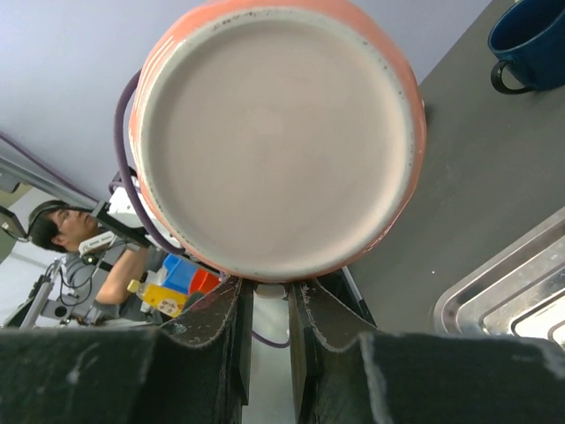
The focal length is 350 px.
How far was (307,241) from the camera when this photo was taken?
0.11 metres

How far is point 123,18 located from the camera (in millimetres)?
588

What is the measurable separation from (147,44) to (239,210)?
63.0 centimetres

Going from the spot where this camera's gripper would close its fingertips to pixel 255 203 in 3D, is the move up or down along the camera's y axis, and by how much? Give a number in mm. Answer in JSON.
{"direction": "up", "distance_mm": 24}

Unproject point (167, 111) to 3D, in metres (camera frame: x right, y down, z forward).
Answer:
(-0.032, -0.028, 0.095)

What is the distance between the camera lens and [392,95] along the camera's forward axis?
94 millimetres

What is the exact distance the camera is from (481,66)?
0.55 metres

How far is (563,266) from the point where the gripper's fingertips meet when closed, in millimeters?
320

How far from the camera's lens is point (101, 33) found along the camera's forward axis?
1.954 feet

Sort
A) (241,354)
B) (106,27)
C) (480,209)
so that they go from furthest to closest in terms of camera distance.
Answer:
(106,27) > (480,209) > (241,354)

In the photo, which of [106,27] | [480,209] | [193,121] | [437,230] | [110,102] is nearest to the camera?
[193,121]

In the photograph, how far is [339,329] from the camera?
7.4 centimetres

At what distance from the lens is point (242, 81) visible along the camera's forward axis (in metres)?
0.09

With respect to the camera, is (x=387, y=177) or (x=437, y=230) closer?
(x=387, y=177)

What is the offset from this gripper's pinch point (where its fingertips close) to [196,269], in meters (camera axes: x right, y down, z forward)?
(-0.256, 0.145, 0.894)

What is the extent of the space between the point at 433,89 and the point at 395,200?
2.050 ft

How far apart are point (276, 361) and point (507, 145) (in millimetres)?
490

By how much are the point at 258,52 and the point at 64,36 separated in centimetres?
68.0

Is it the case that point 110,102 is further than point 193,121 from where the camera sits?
Yes

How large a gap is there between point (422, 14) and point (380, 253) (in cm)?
47.5

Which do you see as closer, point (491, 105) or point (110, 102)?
point (491, 105)

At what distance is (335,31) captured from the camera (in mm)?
87

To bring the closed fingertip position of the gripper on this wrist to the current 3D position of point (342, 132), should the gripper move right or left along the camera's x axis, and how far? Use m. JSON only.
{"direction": "right", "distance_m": 0.021}

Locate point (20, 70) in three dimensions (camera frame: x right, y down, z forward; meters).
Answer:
(-0.469, -0.259, 0.613)

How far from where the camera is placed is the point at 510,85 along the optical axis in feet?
1.58

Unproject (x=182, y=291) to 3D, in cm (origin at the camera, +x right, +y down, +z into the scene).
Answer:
(-30.7, 23.6, 105.8)

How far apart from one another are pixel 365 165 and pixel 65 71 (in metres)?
0.71
